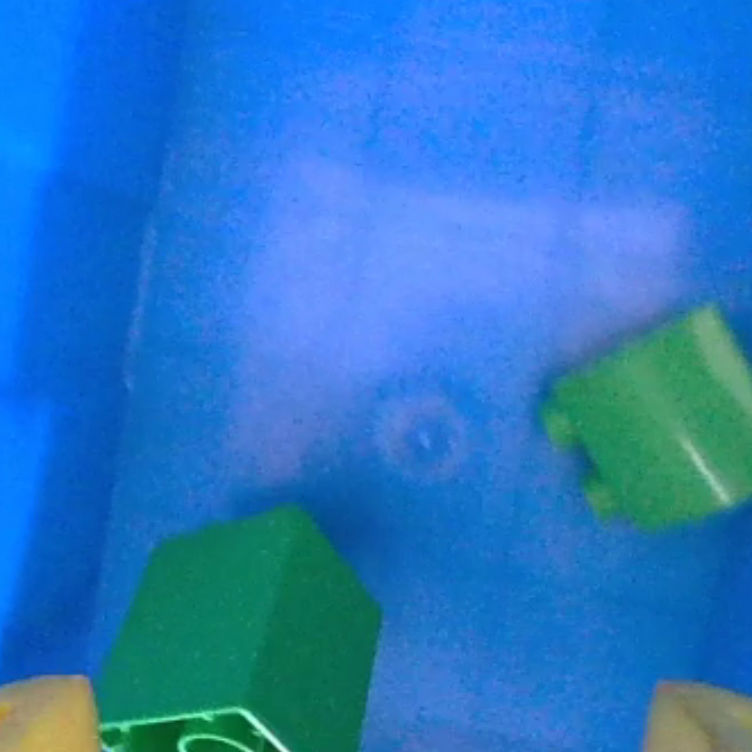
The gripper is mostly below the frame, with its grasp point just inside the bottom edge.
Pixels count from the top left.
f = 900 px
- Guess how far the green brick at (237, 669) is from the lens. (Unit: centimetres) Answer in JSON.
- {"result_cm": 13.4}
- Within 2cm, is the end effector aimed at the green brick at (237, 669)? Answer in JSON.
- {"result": false}
